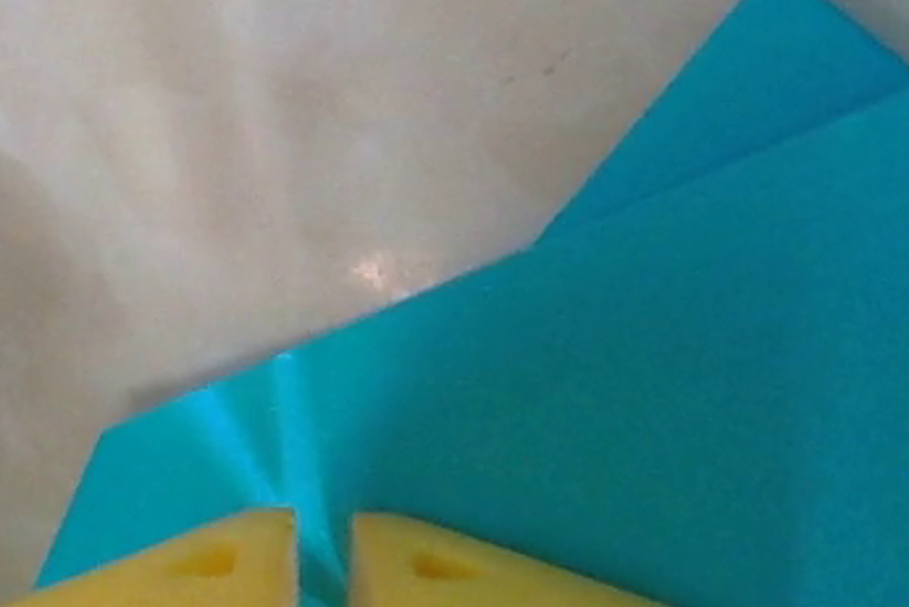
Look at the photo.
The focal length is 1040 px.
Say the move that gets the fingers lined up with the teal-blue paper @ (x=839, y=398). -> right 30mm / up 33mm
